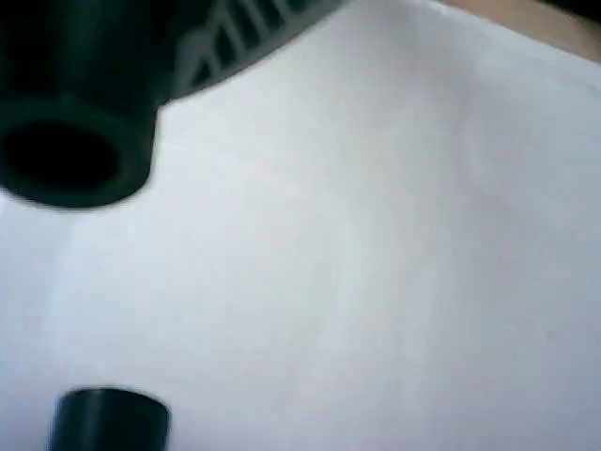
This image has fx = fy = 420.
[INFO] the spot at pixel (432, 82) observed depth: 17.5 centimetres
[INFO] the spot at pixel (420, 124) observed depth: 18.4 centimetres
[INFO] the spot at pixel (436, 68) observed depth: 17.2 centimetres
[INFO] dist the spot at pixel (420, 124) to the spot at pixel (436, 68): 2.4 centimetres
